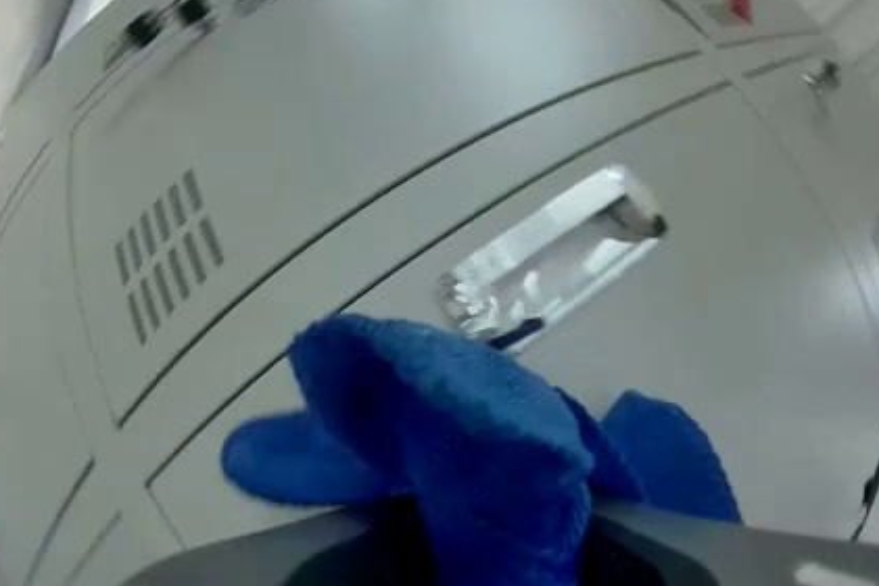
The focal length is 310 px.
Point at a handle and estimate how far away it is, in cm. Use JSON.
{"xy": [537, 272], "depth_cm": 12.6}
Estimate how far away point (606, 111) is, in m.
0.140
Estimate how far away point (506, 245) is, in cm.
12.6
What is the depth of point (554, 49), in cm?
14.3
